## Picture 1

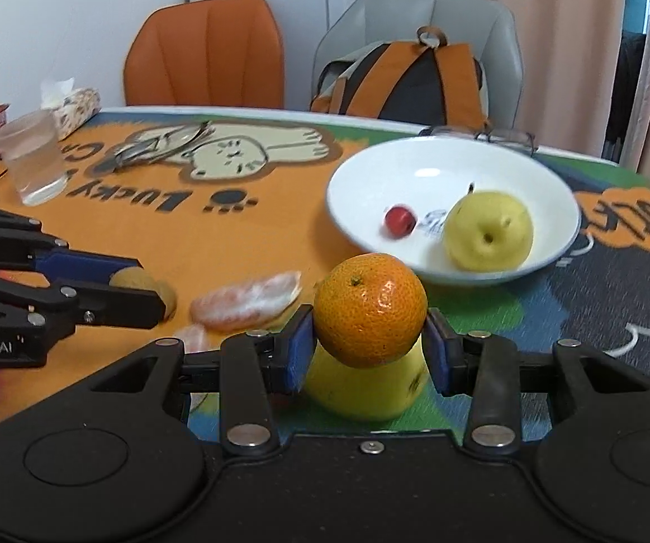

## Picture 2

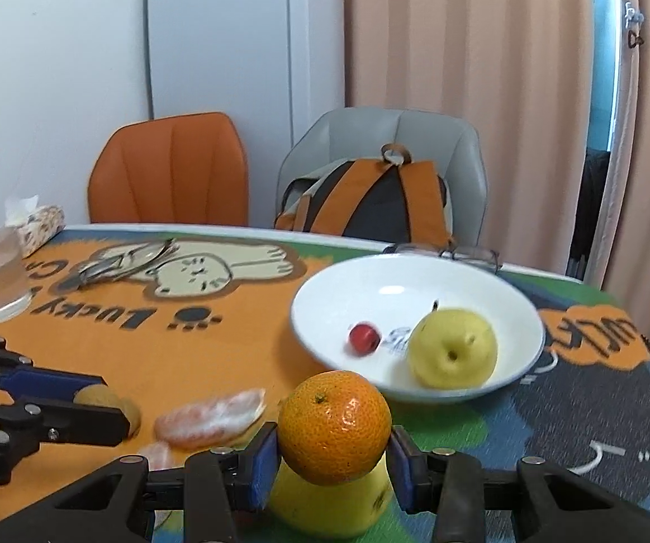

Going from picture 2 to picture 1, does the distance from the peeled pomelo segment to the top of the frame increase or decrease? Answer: Decrease.
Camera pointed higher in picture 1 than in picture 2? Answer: No.
